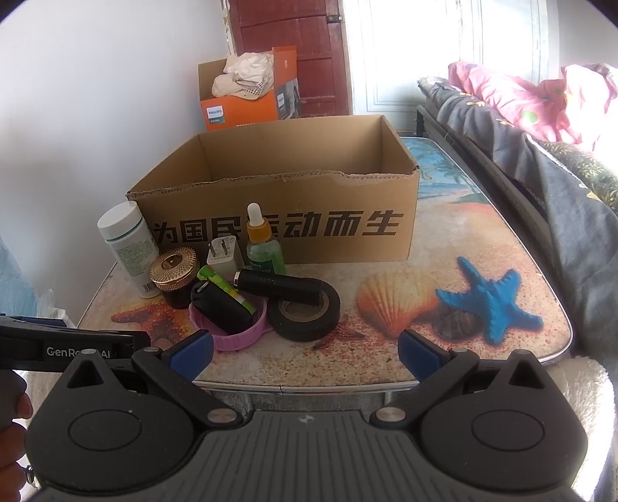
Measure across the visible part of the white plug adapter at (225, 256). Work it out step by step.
True span: about 4.5 cm
Edge pixels: (214, 271), (237, 241)
Span in the image = sqrt((237 - 214)^2 + (271 - 241)^2) = 38 px
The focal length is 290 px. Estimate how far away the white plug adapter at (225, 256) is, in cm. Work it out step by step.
Distance = focal length * true span / span in the image = 290 * 4.5 / 38 = 34.3 cm
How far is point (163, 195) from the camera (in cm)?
30.0
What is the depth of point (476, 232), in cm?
36.8
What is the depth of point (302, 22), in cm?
145.3
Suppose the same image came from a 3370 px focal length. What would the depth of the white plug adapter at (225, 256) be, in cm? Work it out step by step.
Distance = focal length * true span / span in the image = 3370 * 4.5 / 38 = 399.1 cm
